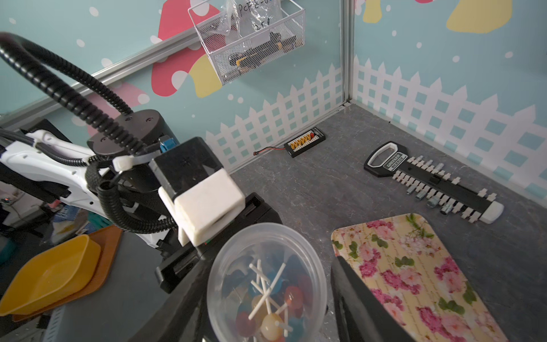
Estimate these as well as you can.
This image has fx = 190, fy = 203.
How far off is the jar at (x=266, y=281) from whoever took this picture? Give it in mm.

98mm or so.

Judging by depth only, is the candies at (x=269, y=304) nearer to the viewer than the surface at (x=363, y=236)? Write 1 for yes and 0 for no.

1

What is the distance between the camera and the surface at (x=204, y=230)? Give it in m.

The surface at (x=204, y=230) sits about 0.095m away.

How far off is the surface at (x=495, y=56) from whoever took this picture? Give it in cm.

I'd say 40.4cm.

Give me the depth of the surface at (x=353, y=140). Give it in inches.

26.7in or so.

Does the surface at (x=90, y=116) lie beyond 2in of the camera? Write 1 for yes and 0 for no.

1

